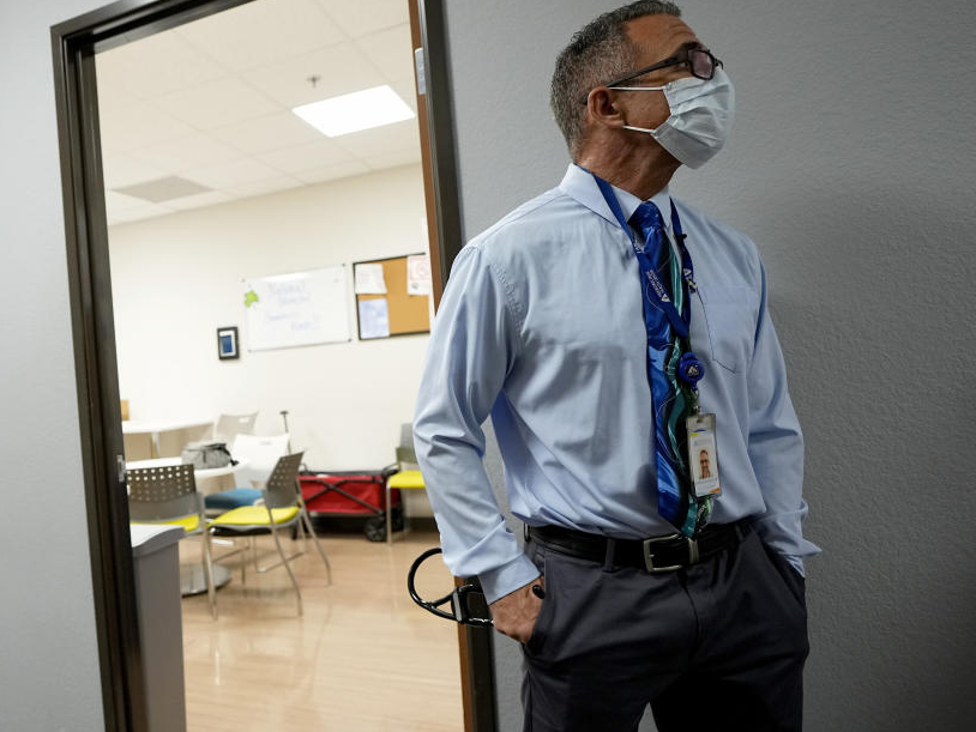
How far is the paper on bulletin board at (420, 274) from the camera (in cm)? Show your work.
Edge pixels: (418, 254), (419, 295)
Actual span: about 32.7 cm
Span in the image = sqrt((419 - 418)^2 + (295 - 254)^2) = 41 px
Focal length: about 680 px
Depth = focal length * actual span / span in the image = 680 * 32.7 / 41 = 542.3 cm
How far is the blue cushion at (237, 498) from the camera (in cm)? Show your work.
Edge pixels: (205, 505), (262, 492)
Actual span: about 38.1 cm
Span in the image = sqrt((262 - 205)^2 + (505 - 492)^2) = 58 px
Depth = focal length * actual span / span in the image = 680 * 38.1 / 58 = 446.7 cm
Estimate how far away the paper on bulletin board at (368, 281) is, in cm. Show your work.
Edge pixels: (353, 279), (384, 279)
Actual span: about 25.7 cm
Span in the image = 384 - 353 = 31 px
Depth = focal length * actual span / span in the image = 680 * 25.7 / 31 = 563.7 cm
